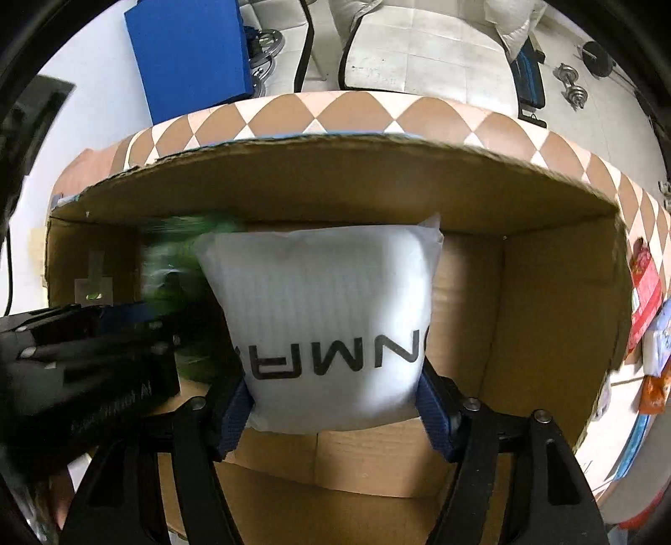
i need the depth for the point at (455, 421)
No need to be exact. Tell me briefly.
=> Looking through the camera, the point at (455, 421) is about 6 cm away.
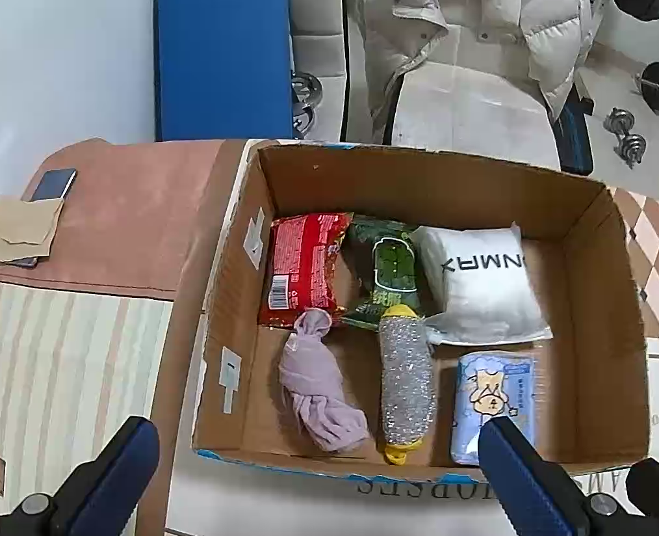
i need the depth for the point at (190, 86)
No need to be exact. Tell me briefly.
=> Looking through the camera, the point at (190, 86) is about 77 cm away.
